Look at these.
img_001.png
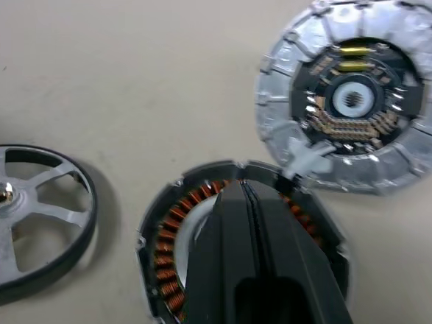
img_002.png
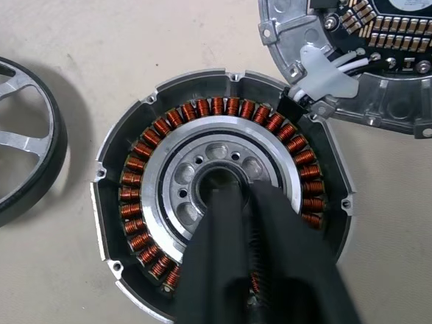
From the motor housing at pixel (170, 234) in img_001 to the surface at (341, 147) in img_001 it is 93 mm.
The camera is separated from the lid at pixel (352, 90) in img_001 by 139 mm.
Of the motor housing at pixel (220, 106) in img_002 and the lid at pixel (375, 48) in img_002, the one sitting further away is the motor housing.
